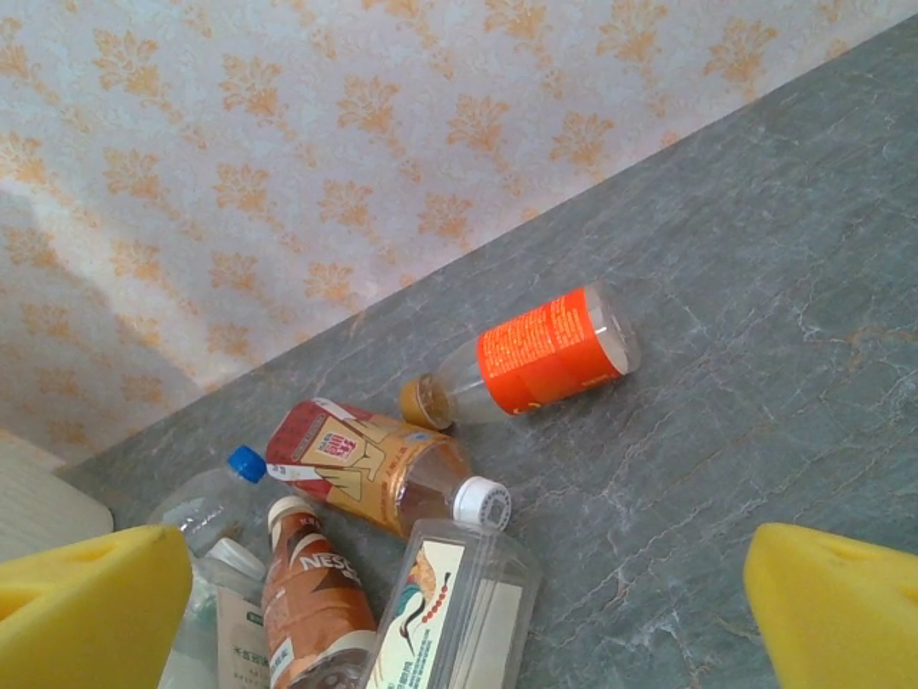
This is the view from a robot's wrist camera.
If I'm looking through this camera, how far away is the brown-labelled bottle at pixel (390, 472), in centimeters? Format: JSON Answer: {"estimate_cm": 31.3}
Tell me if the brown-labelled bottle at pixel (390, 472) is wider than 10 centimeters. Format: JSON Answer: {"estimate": false}
